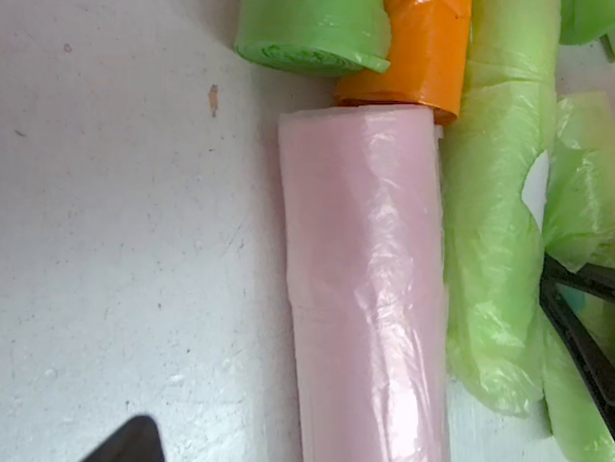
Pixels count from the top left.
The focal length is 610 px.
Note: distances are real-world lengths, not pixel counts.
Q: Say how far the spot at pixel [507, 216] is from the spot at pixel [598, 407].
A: Roughly 9.7 centimetres
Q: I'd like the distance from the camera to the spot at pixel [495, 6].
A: Roughly 22.1 centimetres
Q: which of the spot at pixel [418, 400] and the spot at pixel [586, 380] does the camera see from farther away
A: The spot at pixel [586, 380]
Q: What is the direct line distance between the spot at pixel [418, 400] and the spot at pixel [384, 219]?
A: Roughly 5.5 centimetres
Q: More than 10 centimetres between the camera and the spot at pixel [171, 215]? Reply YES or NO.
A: YES
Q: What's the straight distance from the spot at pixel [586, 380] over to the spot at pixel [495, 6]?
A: Roughly 15.5 centimetres
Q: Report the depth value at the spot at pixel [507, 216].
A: Roughly 21.9 centimetres
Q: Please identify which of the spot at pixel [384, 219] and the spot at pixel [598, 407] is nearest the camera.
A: The spot at pixel [384, 219]
